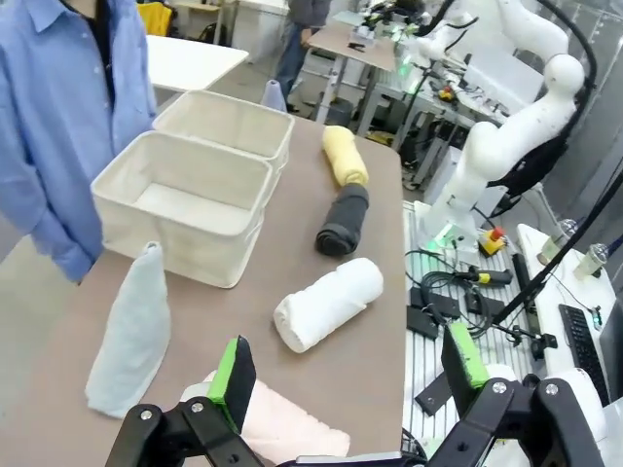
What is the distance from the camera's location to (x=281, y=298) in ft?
2.081

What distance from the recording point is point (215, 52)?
147.7cm

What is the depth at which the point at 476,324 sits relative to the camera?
0.894 metres

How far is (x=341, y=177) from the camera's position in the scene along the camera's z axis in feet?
2.865

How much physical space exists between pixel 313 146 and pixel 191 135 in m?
0.357

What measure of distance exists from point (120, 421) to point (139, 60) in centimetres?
72.7

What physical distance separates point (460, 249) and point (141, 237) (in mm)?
926

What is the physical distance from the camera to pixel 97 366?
39.3 centimetres

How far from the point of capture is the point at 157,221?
51.7 centimetres

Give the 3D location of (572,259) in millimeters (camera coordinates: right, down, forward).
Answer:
(1060, 87, 1142)

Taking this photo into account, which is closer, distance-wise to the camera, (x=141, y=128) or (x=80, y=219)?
(x=80, y=219)

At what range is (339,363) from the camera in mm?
571

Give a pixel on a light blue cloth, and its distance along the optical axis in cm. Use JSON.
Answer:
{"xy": [132, 330], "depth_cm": 39.5}

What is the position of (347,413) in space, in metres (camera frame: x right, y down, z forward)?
(0.059, 0.280, 0.511)

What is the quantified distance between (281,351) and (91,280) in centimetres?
36.0

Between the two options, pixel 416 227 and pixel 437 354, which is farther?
pixel 416 227

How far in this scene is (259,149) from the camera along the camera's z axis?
0.900m

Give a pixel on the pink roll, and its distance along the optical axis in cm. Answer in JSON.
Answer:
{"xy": [282, 428], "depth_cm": 40.6}

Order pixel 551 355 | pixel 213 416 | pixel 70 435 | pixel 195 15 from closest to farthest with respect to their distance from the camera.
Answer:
1. pixel 213 416
2. pixel 70 435
3. pixel 551 355
4. pixel 195 15
